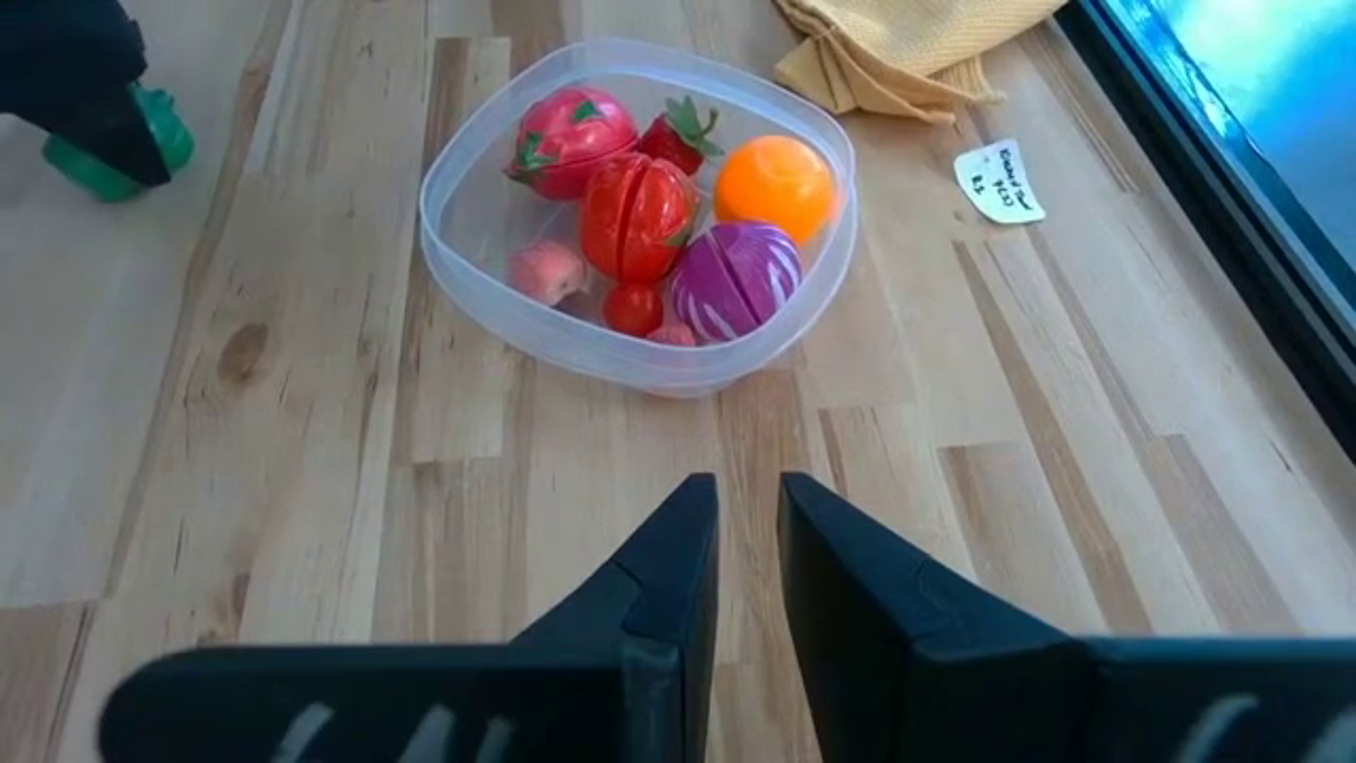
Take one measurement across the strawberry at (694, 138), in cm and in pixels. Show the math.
Physical size ≈ 3.4 cm
Edges: (655, 119), (721, 152)
Size in the image = √((721 - 655)² + (152 - 119)²) = 74 px
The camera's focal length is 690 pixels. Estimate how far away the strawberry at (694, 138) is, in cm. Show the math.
Distance from the camera = focal length · physical size / size in the image = 690 · 3.4 / 74 = 31.7 cm
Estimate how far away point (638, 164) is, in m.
0.29
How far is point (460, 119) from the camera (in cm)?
37.8
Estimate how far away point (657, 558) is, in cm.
7.5
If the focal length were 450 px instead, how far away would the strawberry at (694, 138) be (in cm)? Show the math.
Distance from the camera = focal length · physical size / size in the image = 450 · 3.4 / 74 = 20.7 cm
